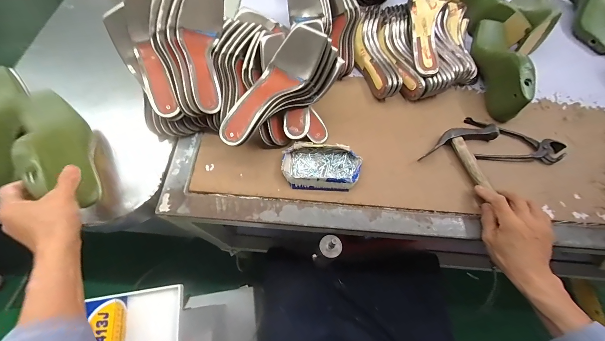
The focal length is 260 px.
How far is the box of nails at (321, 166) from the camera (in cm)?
44.9
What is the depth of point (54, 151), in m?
0.363
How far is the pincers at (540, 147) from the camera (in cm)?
48.8
